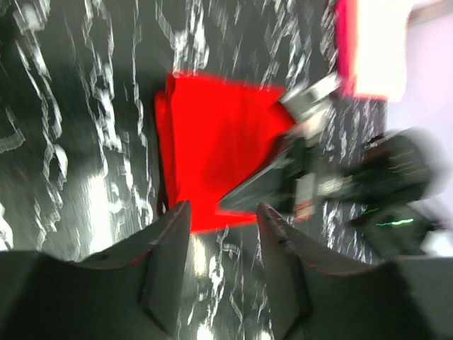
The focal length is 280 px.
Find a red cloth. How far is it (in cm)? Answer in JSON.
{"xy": [219, 125], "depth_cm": 38.7}
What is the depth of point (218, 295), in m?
0.432
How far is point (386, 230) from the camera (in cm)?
32.2
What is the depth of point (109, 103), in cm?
32.0
